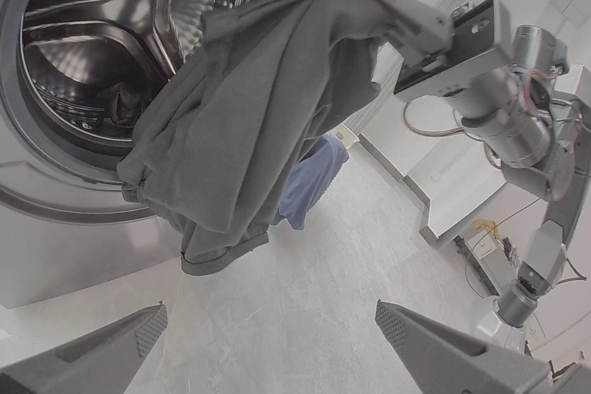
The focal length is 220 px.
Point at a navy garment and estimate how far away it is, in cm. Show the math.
Pixel: (314, 173)
Endpoints: (285, 218), (336, 138)
Size in pixels = sqrt((336 - 285)^2 + (218 - 138)^2) = 95 px
Physical size: about 29.0 cm
Depth = focal length * physical size / size in pixels = 220 * 29.0 / 95 = 67.2 cm
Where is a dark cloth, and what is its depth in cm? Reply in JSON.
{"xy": [282, 67], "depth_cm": 11.1}
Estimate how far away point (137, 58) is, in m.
0.374
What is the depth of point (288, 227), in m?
0.840
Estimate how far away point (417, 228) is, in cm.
165.3
